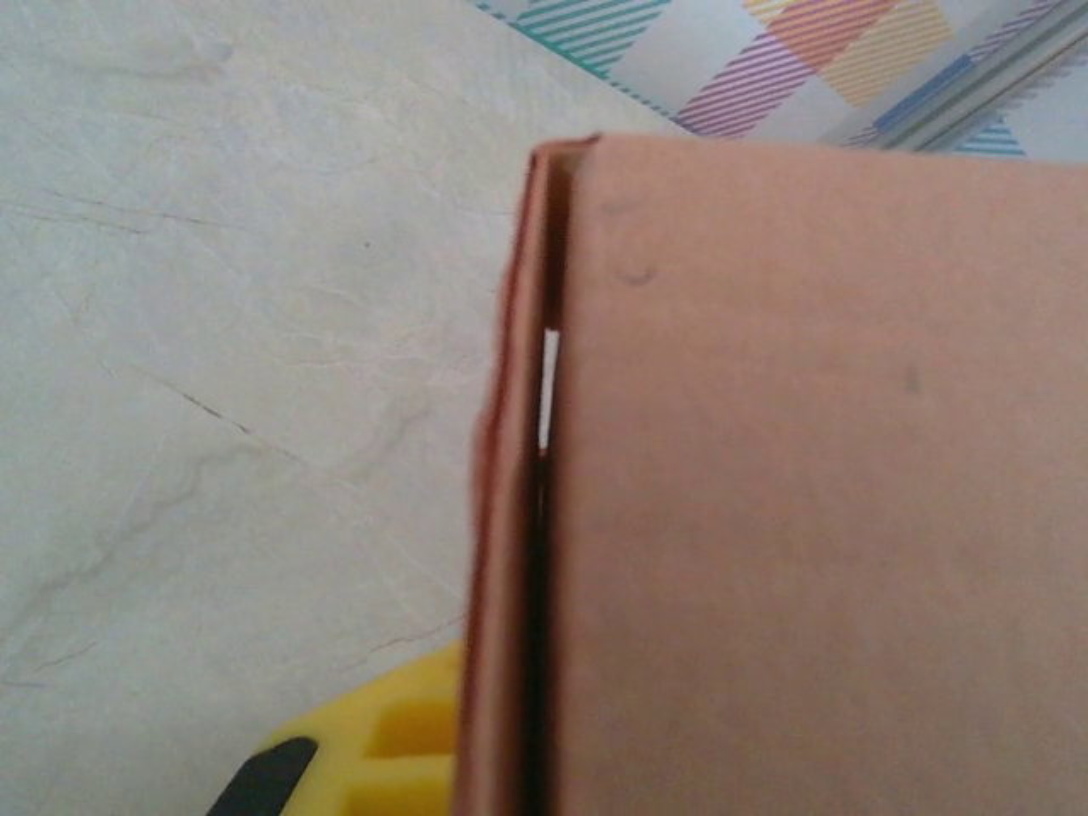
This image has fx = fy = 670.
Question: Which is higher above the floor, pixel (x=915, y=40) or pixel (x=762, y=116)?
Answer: pixel (x=915, y=40)

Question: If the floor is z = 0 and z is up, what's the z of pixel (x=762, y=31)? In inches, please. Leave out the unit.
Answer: 3.0

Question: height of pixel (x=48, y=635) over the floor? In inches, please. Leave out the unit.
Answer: 0.0

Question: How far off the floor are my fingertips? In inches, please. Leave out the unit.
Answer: 3.2

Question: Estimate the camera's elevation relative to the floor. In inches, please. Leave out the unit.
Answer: 6.2

